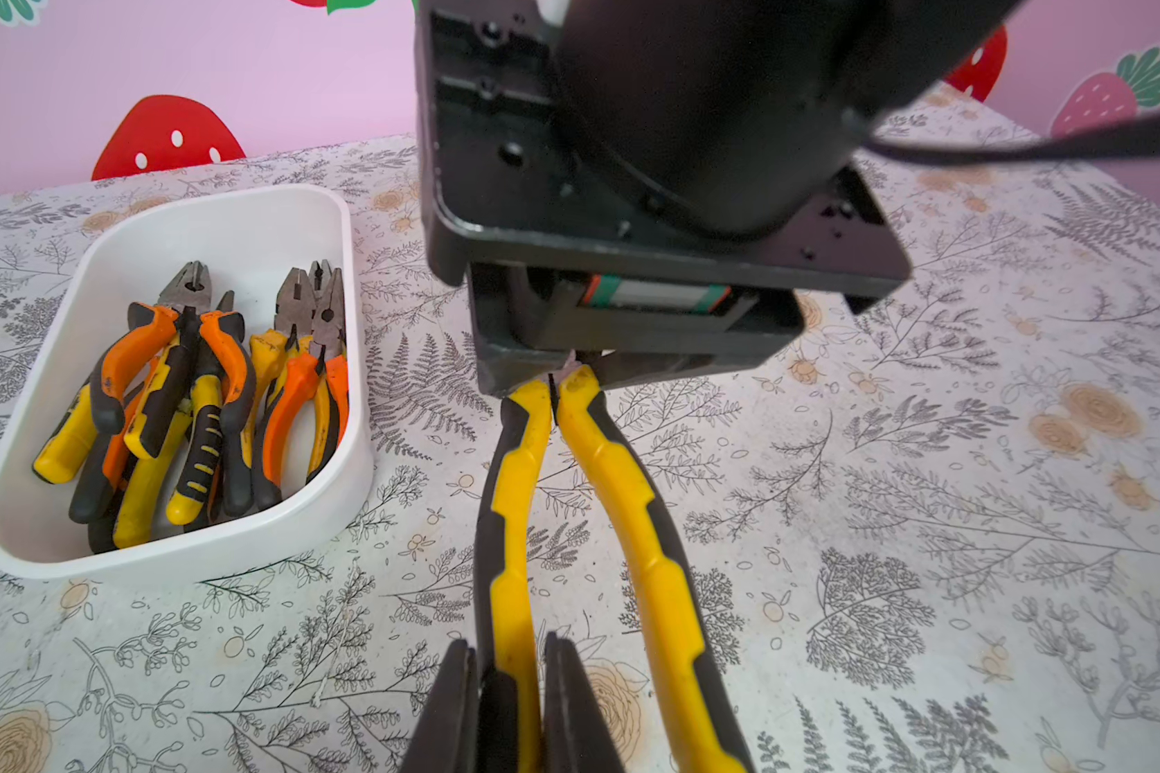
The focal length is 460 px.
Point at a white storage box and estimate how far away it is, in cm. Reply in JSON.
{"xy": [254, 233], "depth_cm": 34.0}
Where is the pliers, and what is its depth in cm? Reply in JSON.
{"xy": [485, 744], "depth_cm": 6.7}
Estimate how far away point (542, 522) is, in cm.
25.2
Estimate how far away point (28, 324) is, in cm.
35.2
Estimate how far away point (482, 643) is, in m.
0.081
